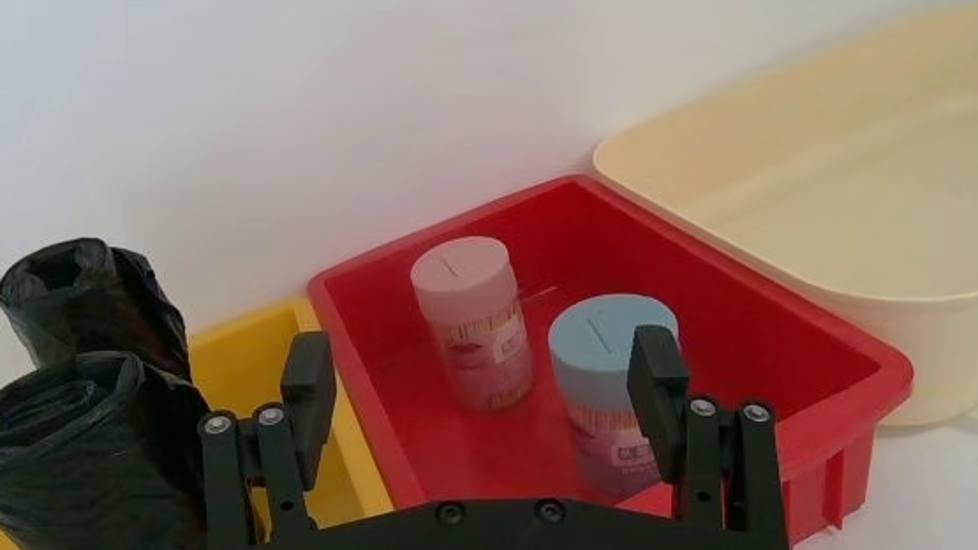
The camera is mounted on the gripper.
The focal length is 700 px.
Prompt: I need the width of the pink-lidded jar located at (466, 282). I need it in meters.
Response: 0.05 m

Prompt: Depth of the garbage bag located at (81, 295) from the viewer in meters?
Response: 0.24 m

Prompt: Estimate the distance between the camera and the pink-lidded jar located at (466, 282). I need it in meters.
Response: 0.34 m

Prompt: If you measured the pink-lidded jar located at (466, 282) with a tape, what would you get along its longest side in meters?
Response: 0.10 m

